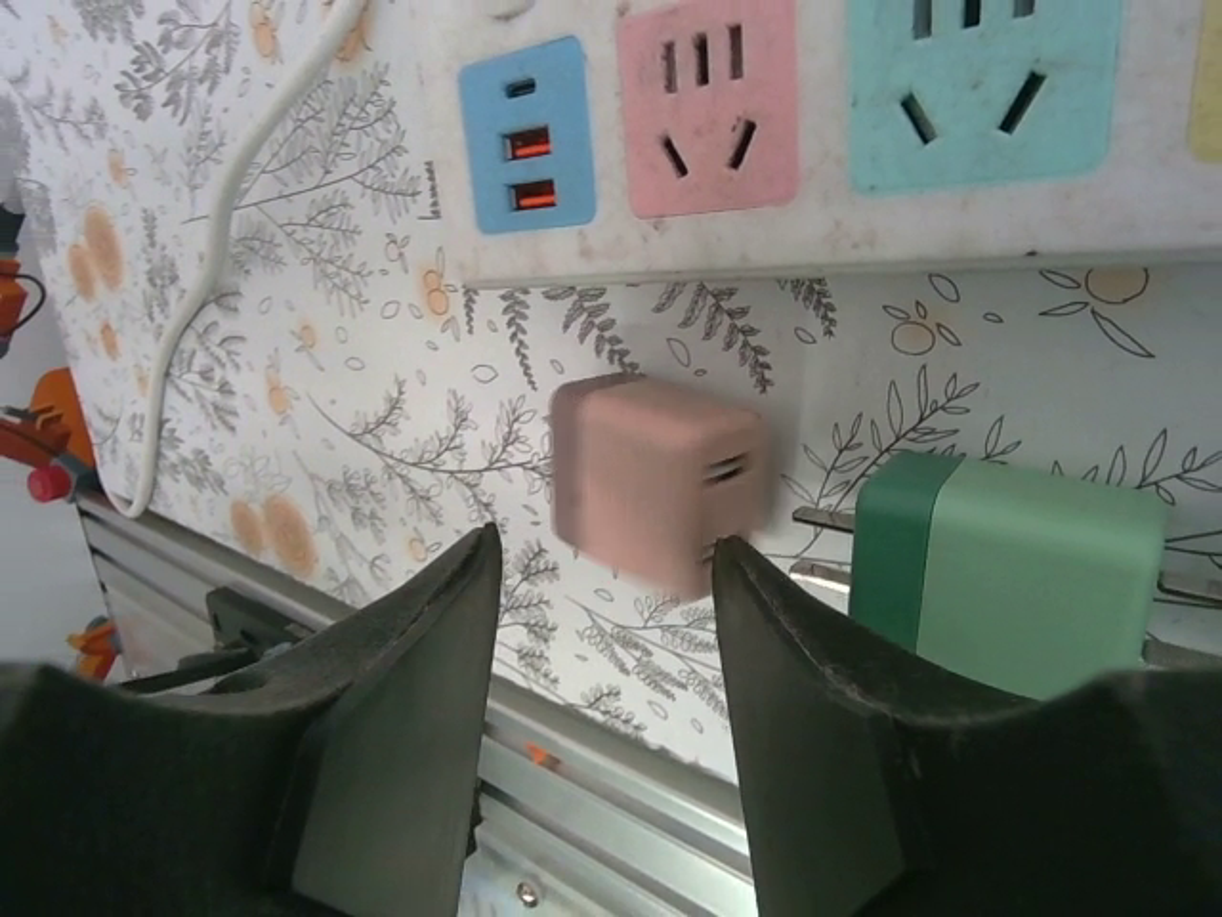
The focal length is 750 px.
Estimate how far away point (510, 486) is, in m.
0.230
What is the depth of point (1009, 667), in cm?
12.4
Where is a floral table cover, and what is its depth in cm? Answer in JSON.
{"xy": [344, 383], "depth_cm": 27.2}
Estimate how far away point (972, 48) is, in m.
0.100
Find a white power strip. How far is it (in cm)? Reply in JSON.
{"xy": [802, 134], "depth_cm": 11.7}
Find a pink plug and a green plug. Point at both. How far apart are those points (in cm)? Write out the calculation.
Pink plug: at (659, 478), depth ≈ 15.6 cm
Green plug: at (1012, 574), depth ≈ 11.9 cm
Offset across the image ≈ 5.6 cm
Depth offset = 15.6 − 11.9 = 3.7 cm
Distance = √(offset across the image² + depth offset²) = √(5.6² + 3.7²) = 6.7 cm
